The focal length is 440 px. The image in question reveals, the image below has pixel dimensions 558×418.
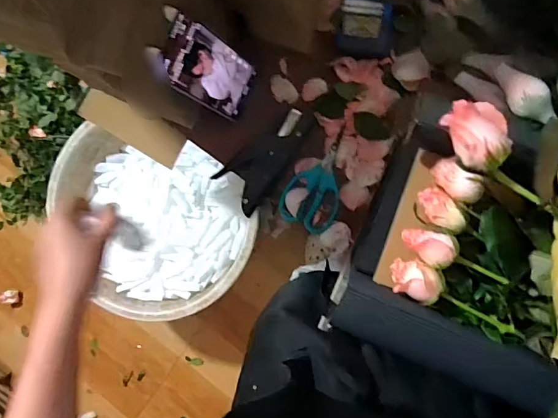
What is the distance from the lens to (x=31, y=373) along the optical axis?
40.6 centimetres

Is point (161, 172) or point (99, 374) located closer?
point (161, 172)

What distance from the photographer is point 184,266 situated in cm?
122.8

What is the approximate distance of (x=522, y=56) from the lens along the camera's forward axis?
48.9 cm

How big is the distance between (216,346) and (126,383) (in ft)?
1.206

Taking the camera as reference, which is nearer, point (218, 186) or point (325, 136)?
point (325, 136)

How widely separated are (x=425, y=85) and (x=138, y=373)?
58.79 inches

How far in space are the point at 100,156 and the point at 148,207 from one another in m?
0.227

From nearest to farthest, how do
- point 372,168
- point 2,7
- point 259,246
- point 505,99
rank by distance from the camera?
point 2,7
point 505,99
point 372,168
point 259,246

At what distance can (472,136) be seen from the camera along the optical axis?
0.333 metres

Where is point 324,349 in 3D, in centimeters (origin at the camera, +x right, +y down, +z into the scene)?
(4.7, 14.3, 45.3)

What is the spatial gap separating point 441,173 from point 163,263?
3.156 feet

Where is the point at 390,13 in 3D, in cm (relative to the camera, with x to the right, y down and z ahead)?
(13.5, -23.8, 54.5)

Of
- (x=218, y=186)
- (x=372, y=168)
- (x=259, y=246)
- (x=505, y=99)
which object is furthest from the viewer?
(x=259, y=246)

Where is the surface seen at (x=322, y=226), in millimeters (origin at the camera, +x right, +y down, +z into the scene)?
(57, 24, 588)

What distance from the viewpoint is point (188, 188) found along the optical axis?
47.30 inches

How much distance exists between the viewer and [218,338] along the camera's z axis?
163.0 centimetres

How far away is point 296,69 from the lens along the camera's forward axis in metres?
0.613

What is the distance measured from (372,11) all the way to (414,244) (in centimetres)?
24.5

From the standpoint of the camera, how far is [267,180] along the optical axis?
597 mm

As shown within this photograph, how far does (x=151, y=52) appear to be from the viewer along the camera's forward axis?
455 mm

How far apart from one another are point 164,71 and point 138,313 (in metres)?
0.788

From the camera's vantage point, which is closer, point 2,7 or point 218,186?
point 2,7
